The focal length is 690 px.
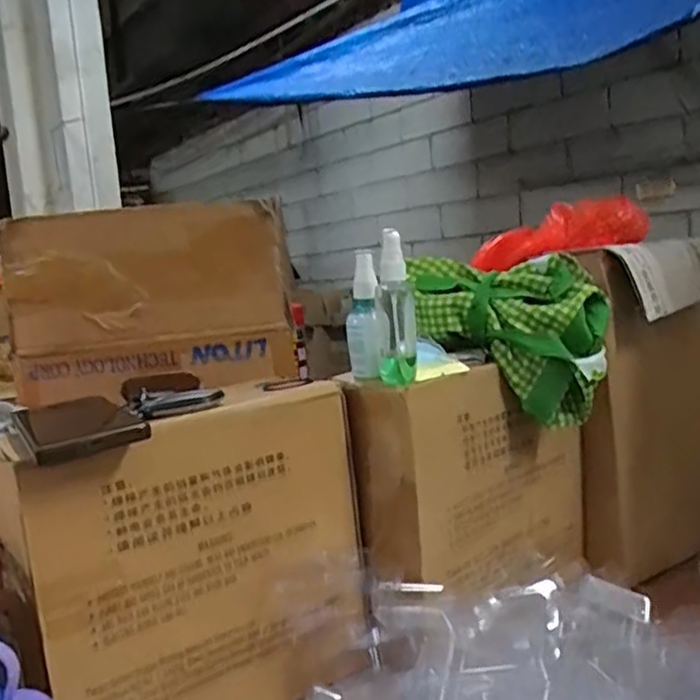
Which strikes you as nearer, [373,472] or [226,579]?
[226,579]

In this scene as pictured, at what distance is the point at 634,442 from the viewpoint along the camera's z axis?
77.9cm

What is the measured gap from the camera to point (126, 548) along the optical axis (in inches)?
20.73

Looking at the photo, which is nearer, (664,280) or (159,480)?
(159,480)

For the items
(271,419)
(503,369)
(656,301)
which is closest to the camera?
(271,419)

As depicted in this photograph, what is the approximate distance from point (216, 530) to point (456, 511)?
0.224m

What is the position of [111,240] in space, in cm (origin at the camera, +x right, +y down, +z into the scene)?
(-28.3, -13.0, 81.8)

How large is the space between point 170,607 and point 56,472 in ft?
0.474

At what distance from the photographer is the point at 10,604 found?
59.3cm

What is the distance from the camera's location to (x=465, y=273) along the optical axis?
74.4 centimetres

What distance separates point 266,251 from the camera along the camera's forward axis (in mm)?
851

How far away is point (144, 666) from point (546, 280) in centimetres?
50.6

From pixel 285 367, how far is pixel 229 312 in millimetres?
101

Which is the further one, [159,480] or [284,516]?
[284,516]

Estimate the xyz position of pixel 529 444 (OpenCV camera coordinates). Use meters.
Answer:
(0.190, 0.101, 0.733)

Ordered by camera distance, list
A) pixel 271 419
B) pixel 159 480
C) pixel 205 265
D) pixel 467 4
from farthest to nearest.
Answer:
1. pixel 467 4
2. pixel 205 265
3. pixel 271 419
4. pixel 159 480

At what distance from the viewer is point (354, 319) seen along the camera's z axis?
0.663 meters

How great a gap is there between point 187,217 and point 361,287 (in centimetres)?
28.5

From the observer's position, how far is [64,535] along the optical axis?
0.496 m

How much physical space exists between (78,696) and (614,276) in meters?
0.650

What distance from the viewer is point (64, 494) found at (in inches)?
19.56

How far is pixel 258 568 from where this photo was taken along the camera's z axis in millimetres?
598

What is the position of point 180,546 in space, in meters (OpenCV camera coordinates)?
(-0.136, 0.157, 0.554)
